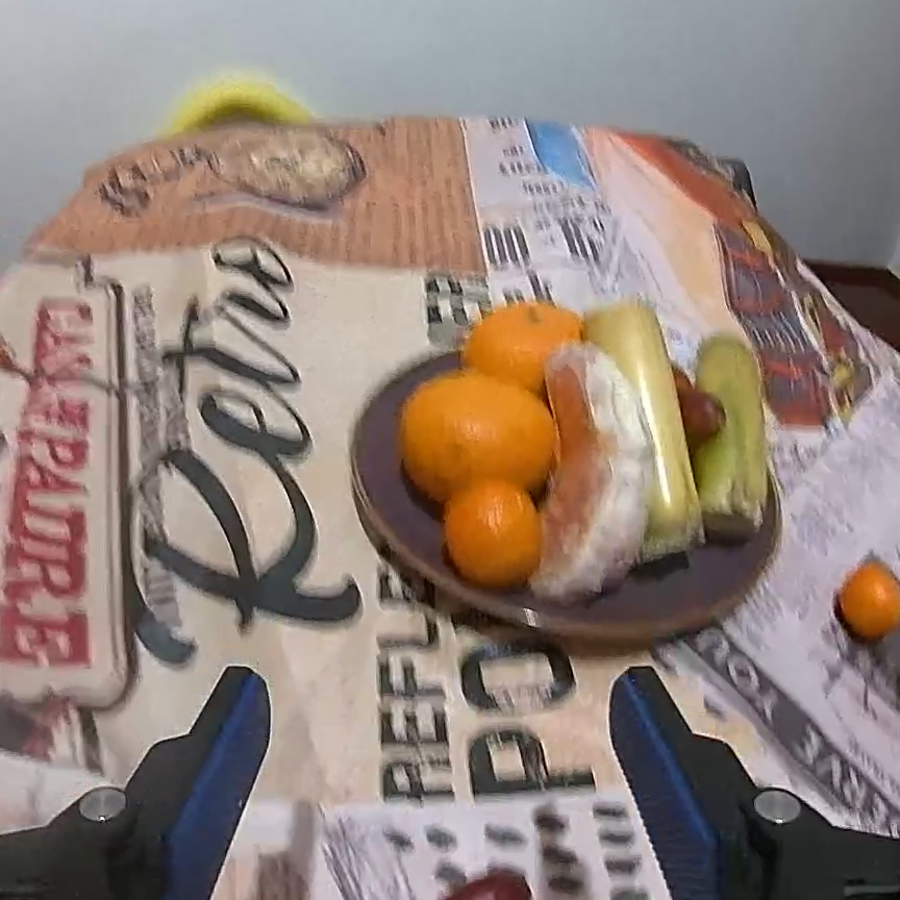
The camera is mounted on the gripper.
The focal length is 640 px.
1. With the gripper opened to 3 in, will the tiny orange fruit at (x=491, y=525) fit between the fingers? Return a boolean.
true
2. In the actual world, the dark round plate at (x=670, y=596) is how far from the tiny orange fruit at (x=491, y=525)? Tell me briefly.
My estimate is 3.1 in.
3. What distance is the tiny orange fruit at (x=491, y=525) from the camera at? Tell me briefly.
I'd estimate 8.4 in.
